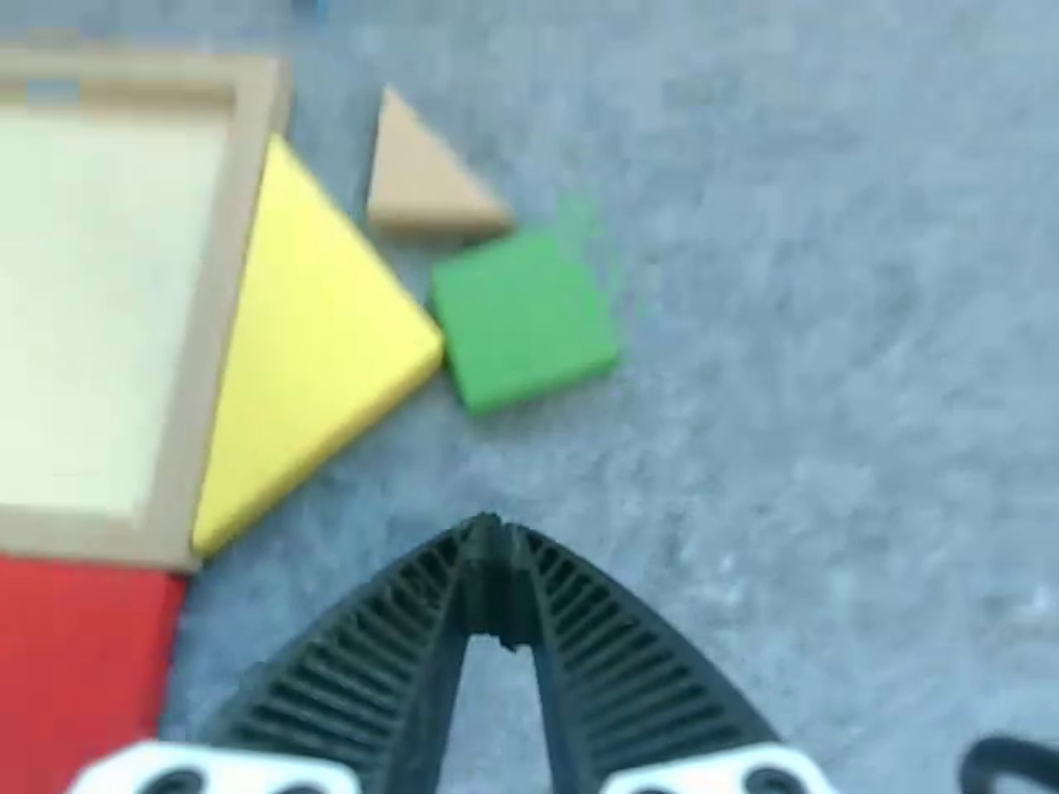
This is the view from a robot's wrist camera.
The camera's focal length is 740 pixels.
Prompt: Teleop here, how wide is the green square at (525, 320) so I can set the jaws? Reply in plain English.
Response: In reality, the green square at (525, 320) is 1.4 inches wide.

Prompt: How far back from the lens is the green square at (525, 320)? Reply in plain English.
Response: Looking through the camera, the green square at (525, 320) is about 6.4 inches away.

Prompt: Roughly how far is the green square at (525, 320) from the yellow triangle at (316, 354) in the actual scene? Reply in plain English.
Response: The direct distance between the green square at (525, 320) and the yellow triangle at (316, 354) works out to 1.8 inches.

